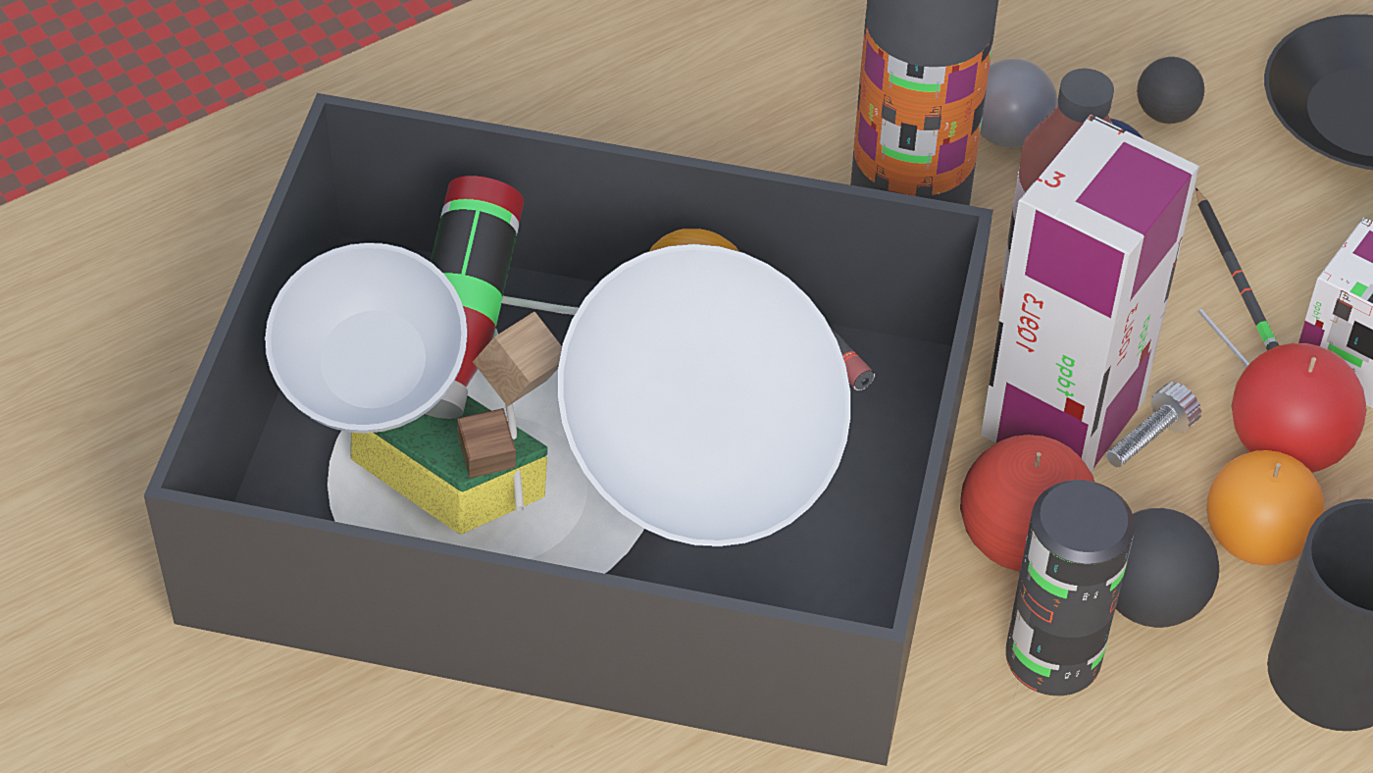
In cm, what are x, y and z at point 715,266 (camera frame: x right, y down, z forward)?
(1.6, -6.6, 151.5)

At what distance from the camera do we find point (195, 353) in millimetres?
1636

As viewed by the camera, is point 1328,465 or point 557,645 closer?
point 557,645

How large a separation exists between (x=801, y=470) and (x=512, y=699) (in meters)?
0.202

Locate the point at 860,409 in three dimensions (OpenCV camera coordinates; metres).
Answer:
(0.102, 0.014, 1.613)

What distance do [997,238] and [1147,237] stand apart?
0.266 metres

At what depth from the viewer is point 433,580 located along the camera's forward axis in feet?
4.670

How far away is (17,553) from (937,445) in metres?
0.522

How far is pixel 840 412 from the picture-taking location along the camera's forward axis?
59.52 inches

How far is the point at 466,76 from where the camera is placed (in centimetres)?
178.4

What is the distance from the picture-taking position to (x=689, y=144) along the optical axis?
1749 millimetres

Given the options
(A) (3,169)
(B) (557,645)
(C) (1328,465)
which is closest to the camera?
(B) (557,645)

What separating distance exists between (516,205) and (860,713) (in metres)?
0.356

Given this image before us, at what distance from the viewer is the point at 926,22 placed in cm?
155.6

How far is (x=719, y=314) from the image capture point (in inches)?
60.25

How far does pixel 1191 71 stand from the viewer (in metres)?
1.739

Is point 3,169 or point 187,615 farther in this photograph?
point 3,169

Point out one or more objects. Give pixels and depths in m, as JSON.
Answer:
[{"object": "pencil", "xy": [1236, 272], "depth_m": 1.678}, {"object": "ball", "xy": [1015, 101], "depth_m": 1.708}]
